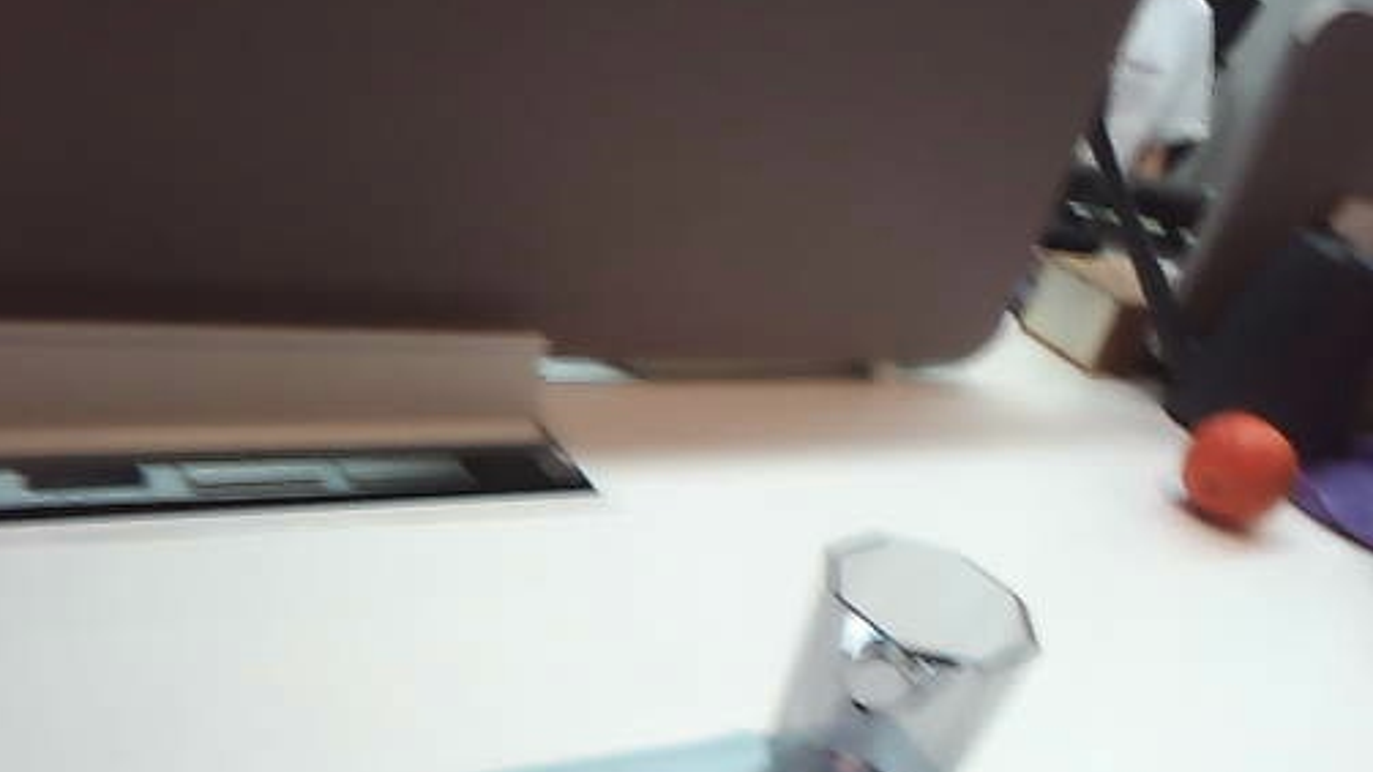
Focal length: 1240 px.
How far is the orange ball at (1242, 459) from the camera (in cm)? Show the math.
True size ≈ 7.8 cm
Edges: (1222, 522), (1257, 416)
Size in pixels = √((1257 − 1222)² + (522 − 416)²) = 112 px
Depth = focal length × true size ÷ size in pixels = 1240 × 7.8 ÷ 112 = 86.4 cm
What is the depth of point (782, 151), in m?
0.79
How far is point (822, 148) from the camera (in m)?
0.81
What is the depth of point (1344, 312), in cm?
96.9
